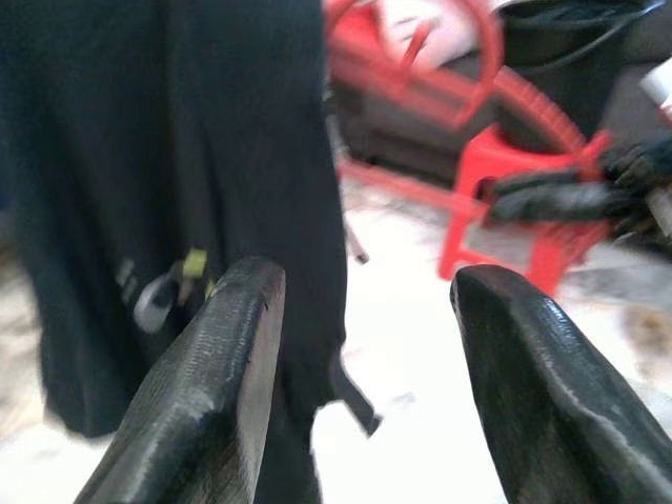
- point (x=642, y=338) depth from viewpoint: 102 centimetres
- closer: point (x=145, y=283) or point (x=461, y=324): point (x=461, y=324)
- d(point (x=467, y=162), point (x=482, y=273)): 102 centimetres
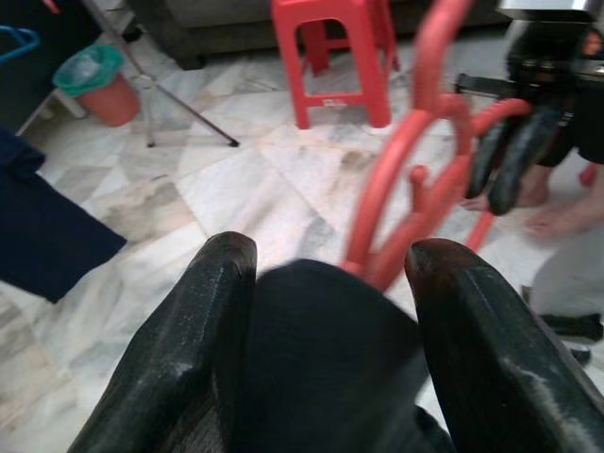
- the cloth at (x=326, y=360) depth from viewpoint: 10 centimetres
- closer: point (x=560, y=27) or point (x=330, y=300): point (x=330, y=300)
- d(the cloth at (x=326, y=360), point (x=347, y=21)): 111 centimetres
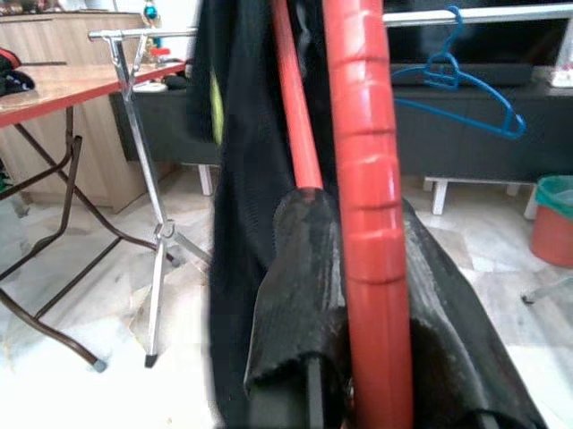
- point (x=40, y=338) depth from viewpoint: 106 centimetres
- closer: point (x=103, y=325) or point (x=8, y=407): point (x=8, y=407)
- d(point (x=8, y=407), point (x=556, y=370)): 138 centimetres
